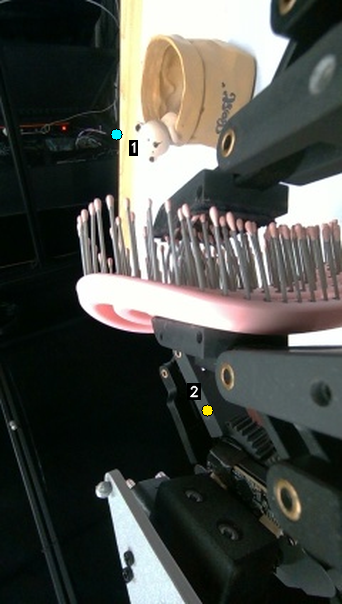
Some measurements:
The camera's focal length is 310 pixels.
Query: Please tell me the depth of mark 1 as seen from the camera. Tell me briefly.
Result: Close to 5.9 feet.
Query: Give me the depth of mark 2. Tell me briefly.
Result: Around 0.5 feet.
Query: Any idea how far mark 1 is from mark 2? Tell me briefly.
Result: ~6.5 feet
